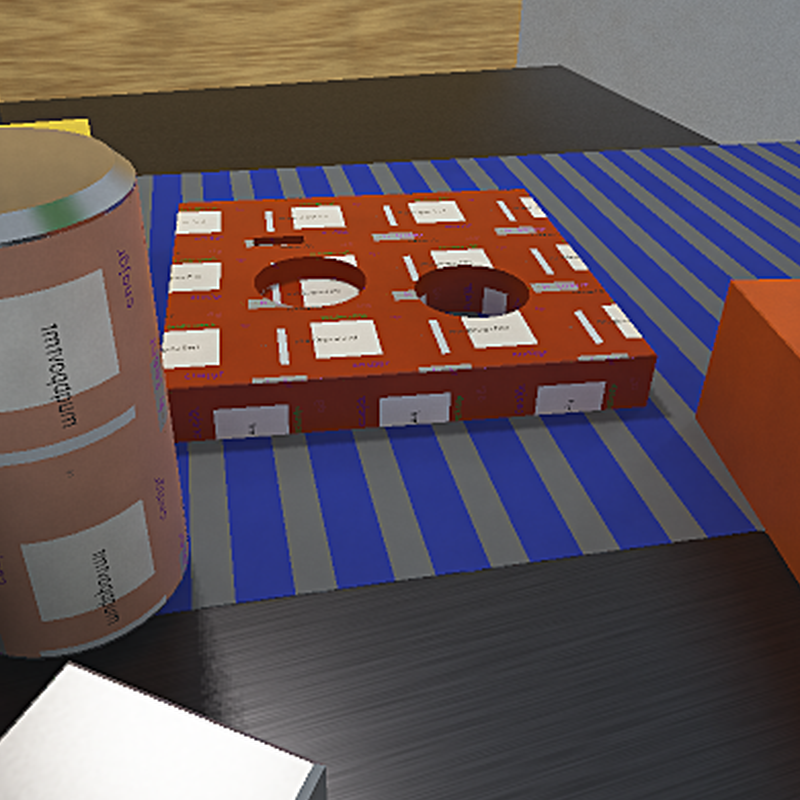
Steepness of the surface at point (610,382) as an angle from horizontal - 90°
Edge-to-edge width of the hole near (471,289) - 4.7 cm
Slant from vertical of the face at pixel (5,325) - 0°
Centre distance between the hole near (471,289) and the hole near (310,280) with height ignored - 6.7 cm
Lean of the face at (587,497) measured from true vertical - 90°
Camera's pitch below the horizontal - 34°
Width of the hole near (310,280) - 4.7 cm
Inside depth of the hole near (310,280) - 1.1 cm
